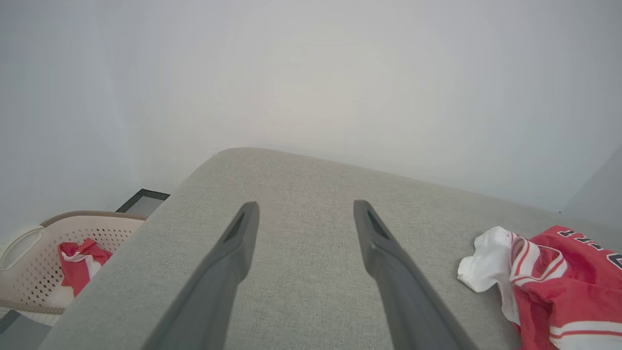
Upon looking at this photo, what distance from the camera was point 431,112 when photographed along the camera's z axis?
0.579 metres

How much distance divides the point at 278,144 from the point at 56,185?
1.730ft

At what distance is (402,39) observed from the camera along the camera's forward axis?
1.632ft

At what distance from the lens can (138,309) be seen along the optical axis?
0.763 ft

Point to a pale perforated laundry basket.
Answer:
(29, 253)

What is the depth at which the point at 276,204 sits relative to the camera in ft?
1.186

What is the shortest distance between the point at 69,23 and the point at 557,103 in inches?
43.98

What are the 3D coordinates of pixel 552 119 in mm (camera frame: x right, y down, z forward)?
(606, -121, 565)

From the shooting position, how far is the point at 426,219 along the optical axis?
0.361 m

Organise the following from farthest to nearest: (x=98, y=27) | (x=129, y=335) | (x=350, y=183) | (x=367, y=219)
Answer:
(x=98, y=27) > (x=350, y=183) > (x=129, y=335) > (x=367, y=219)

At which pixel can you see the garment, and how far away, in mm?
[559, 277], 232 mm

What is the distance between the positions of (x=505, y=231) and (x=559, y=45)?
0.462 m

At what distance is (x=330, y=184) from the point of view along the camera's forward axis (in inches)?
16.28

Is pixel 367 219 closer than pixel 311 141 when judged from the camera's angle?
Yes

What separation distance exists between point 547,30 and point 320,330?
704 mm

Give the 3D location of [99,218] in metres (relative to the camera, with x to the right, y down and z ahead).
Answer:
(-0.526, 0.125, 0.579)

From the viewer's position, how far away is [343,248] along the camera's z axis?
0.999ft

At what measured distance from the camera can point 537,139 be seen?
59.6cm

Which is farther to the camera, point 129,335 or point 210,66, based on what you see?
point 210,66
